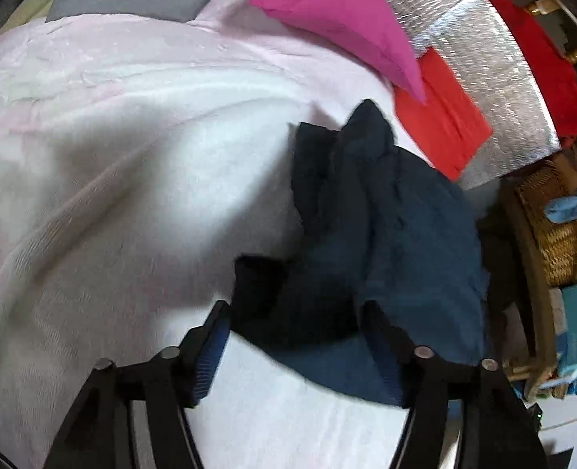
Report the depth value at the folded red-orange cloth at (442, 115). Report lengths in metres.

About 0.600m from the camera.

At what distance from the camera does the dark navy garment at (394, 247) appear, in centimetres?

Roughly 16.9cm from the viewpoint.

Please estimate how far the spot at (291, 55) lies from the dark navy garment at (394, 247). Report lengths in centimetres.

Roughly 35.5cm in a straight line.

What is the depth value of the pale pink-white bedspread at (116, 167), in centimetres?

11.8cm from the camera.

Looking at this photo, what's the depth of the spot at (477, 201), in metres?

Roughly 0.890m.

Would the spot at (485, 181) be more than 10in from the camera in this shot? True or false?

True.

